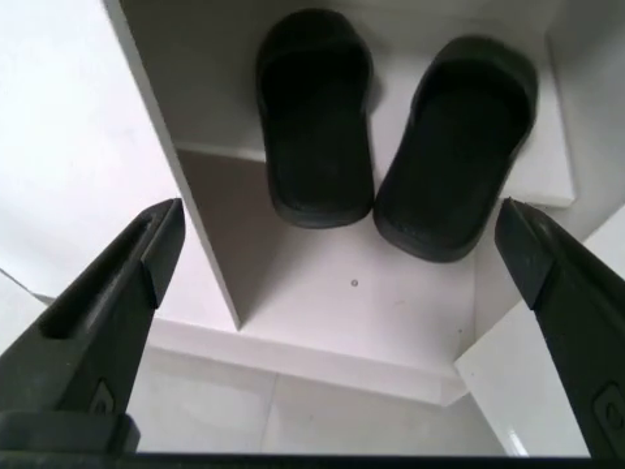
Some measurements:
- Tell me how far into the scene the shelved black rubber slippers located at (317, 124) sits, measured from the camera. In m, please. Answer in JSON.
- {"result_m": 0.295}
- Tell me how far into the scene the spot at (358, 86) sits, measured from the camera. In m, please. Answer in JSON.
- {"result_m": 0.308}
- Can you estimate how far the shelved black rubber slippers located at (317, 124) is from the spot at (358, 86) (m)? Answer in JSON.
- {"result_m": 0.045}
